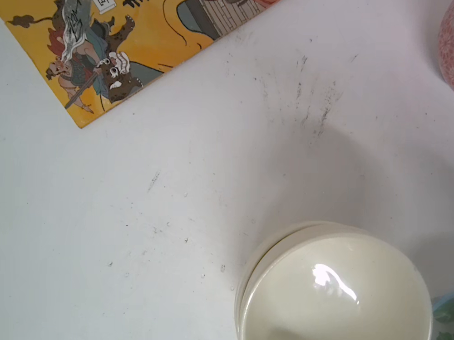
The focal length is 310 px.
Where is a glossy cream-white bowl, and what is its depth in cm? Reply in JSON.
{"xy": [367, 325], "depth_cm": 20.8}
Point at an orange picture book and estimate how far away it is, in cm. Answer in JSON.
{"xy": [112, 0], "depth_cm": 23.5}
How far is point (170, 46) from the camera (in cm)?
24.7
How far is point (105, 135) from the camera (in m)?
0.241
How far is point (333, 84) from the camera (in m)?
0.275
